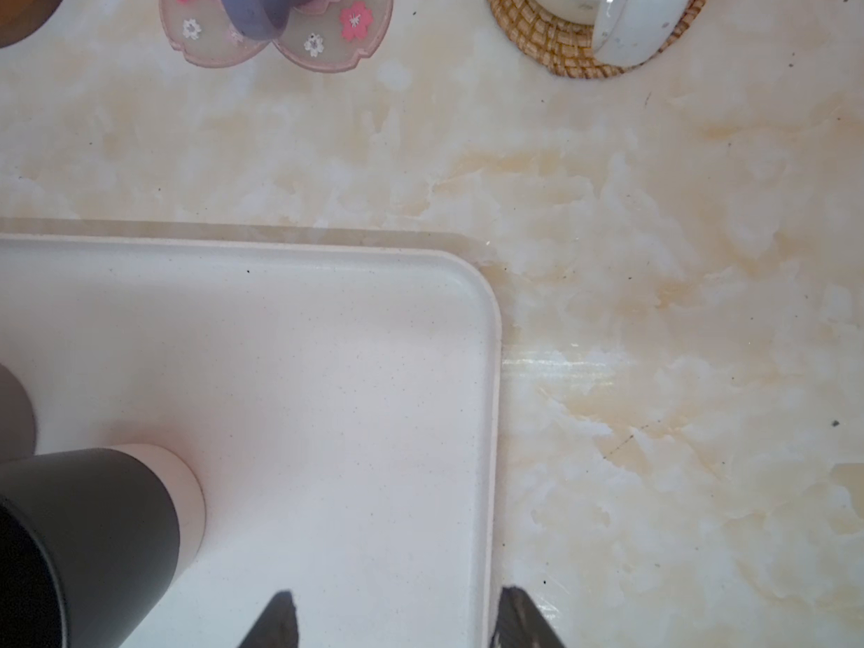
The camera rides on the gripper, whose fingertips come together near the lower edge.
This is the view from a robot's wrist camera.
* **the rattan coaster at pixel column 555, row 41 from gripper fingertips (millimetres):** 236
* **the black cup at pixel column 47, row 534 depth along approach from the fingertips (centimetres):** 4
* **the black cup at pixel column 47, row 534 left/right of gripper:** left
